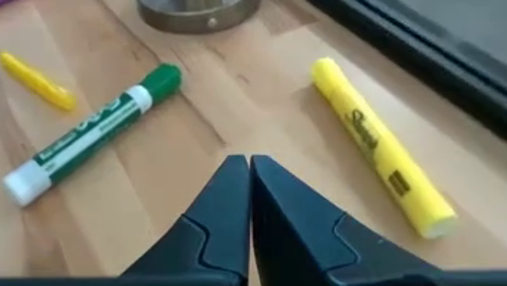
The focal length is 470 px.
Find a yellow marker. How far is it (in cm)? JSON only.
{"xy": [430, 211], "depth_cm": 20.6}
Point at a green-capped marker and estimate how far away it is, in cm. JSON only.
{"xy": [56, 161], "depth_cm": 24.4}
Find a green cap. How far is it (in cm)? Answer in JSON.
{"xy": [161, 82], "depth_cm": 28.6}
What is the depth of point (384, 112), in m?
0.275
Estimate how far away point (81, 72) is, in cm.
32.0
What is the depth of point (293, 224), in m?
0.072
